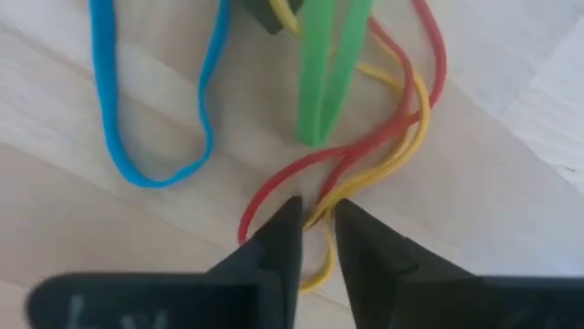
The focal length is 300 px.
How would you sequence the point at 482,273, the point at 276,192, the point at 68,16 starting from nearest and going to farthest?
1. the point at 68,16
2. the point at 276,192
3. the point at 482,273

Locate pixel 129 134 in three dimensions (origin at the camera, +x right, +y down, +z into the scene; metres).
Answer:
(-0.039, -0.007, 0.071)

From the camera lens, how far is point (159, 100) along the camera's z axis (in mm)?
69

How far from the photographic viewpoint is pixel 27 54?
0.062 meters

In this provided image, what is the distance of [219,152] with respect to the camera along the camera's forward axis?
0.071 meters

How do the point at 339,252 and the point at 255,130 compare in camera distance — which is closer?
the point at 255,130

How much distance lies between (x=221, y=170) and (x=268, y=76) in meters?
0.026

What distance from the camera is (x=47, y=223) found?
73 millimetres

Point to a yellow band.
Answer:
[365,178]

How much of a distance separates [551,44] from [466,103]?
1.00 inches

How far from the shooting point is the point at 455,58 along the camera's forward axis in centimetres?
7.5

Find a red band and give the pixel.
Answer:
(342, 169)

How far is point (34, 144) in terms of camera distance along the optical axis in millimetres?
68

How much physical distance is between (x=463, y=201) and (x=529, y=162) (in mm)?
23

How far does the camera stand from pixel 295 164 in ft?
0.266

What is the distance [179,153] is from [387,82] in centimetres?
5.5

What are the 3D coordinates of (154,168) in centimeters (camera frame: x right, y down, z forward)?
(-3.3, 0.1, 7.1)

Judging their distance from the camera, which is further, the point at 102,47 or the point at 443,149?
the point at 443,149

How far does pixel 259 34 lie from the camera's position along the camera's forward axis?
6.7cm
